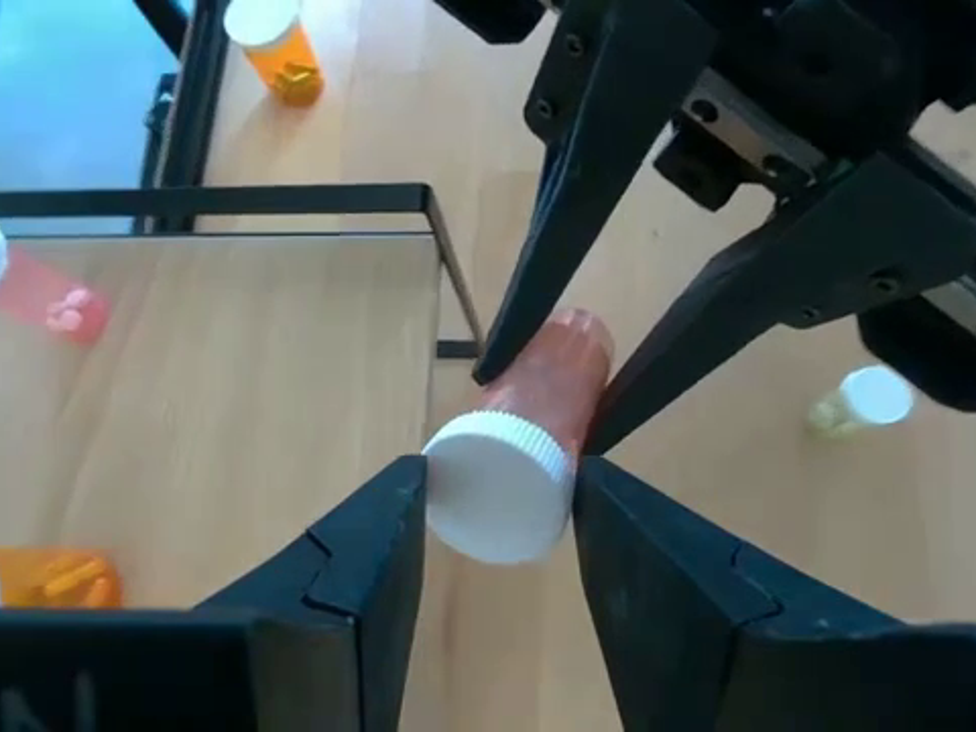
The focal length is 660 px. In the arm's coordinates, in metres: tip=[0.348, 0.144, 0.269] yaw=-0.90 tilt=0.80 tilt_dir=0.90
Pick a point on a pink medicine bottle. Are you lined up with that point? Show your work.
Pink medicine bottle: pixel (513, 440)
Where the gripper would land if it went straight down: (506, 491)
Offset right in the image ~ 0.002 m
Offset up in the image ~ 0.009 m
Image right, in the arm's axes = (cos(yaw), sin(yaw)) = (cos(-0.90), sin(-0.90)) = (0.622, -0.783)
Image up, in the arm's axes = (-sin(yaw), cos(yaw)) = (0.783, 0.622)
Move = offset right * image right + offset up * image up = 0.002 * (0.622, -0.783) + 0.009 * (0.783, 0.622) = (0.008, 0.004) m
Target = tip + move = (0.348, 0.144) + (0.008, 0.004) = (0.356, 0.148) m
Distance to move = sqrt(0.008**2 + 0.004**2) = 0.009 m
Lined up (within 0.02 m)? 0.009 < 0.02, so yes
